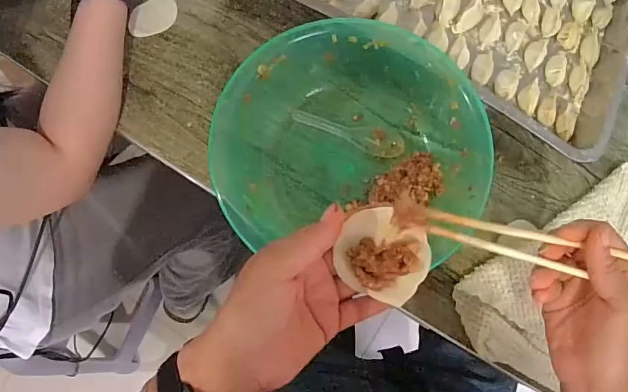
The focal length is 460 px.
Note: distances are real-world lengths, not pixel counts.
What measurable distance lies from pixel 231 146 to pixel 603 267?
0.30 m

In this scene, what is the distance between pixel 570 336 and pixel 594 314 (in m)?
0.03

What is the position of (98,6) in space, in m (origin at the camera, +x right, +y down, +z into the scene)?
(-0.221, -0.199, 0.410)

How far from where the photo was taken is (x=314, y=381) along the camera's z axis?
47.4 cm

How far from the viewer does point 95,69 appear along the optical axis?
413 mm

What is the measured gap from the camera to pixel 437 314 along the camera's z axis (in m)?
0.41

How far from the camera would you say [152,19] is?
0.48m

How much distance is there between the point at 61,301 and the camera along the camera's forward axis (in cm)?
54.9

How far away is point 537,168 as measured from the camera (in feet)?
1.45

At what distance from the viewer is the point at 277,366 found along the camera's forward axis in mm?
261

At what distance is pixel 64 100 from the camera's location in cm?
40.2

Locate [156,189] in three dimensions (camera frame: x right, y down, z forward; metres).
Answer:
(-0.225, -0.010, 0.633)

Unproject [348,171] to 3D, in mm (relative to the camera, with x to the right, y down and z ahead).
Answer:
(34, -24, 446)

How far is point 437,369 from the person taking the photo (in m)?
0.57
